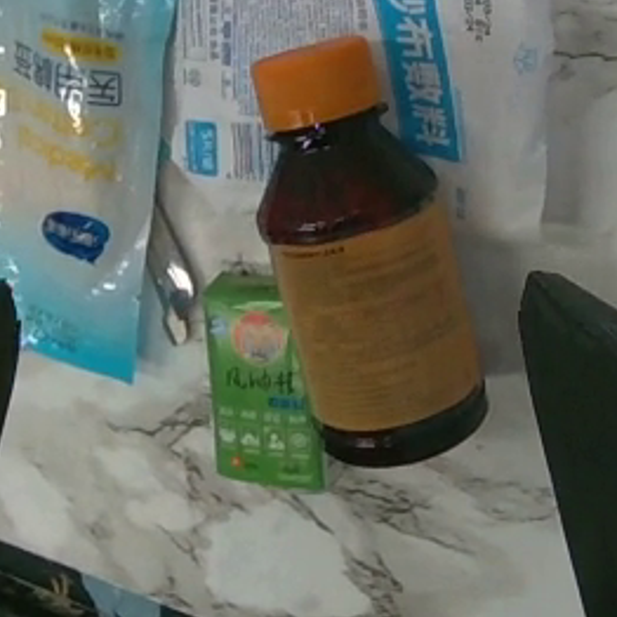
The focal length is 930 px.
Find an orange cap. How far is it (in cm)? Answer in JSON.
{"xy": [314, 85], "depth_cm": 20.7}
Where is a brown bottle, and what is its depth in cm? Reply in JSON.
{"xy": [352, 215], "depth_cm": 20.6}
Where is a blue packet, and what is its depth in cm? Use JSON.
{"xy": [31, 69], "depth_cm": 27.1}
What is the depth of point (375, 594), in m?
0.277
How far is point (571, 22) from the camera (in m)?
0.226
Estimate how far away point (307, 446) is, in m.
0.258
